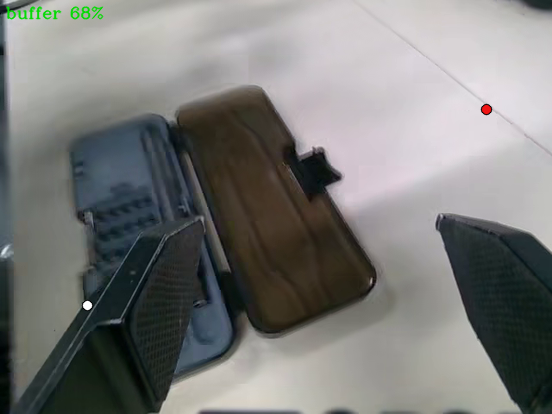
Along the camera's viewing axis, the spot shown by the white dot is 61 mm out.
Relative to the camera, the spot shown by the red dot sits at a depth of 285 mm.
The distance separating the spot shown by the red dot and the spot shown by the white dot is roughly 326 mm.
